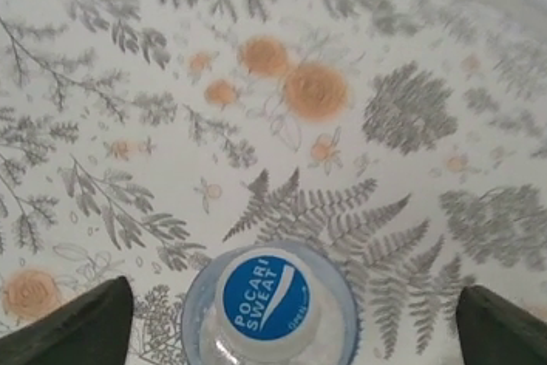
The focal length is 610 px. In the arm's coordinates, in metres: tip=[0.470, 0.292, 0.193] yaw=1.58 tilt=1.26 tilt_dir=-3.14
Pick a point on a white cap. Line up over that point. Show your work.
White cap: at (269, 313)
Where the gripper would land: (294, 320)
Offset right in the picture ≈ -0.007 m
Offset up in the picture ≈ 0.002 m
Picture right, in the arm's axes = (cos(yaw), sin(yaw)) = (cos(1.58), sin(1.58)) = (-0.009, 1.000)
Picture up, in the arm's axes = (-sin(yaw), cos(yaw)) = (-1.000, -0.009)
Move = offset right × picture right + offset up × picture up = -0.007 × (-0.009, 1.000) + 0.002 × (-1.000, -0.009) = (-0.002, -0.007) m
Goal = tip + move = (0.470, 0.292) + (-0.002, -0.007) = (0.468, 0.285) m
Distance to move = √((-0.002)² + (-0.007)²) = 0.007 m
Lined up before moving (within 0.02 m)? 0.007 < 0.02, so yes
